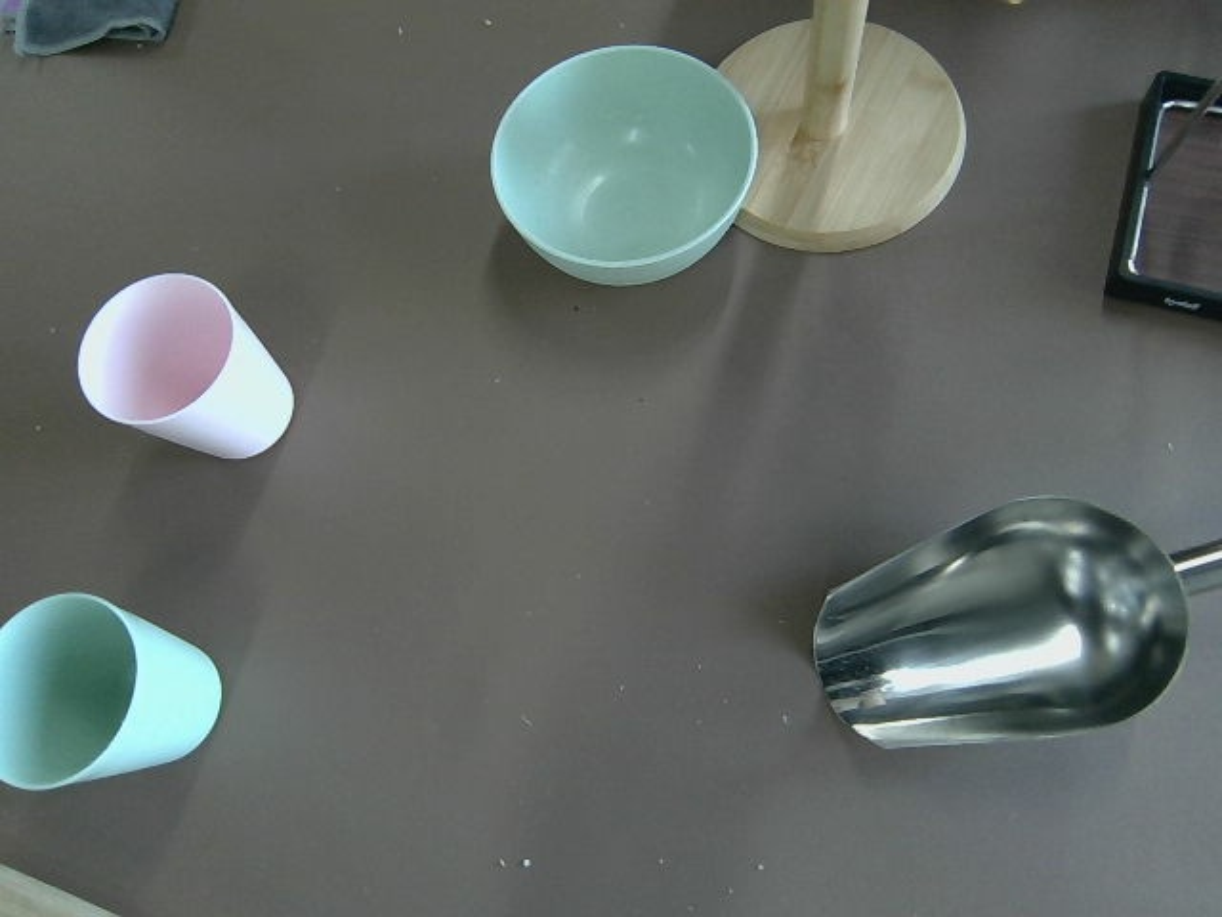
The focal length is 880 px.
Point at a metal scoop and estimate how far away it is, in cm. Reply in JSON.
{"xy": [1033, 621], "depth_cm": 37.4}
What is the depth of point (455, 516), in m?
0.45
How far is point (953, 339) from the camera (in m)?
0.45
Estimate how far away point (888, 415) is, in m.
0.44
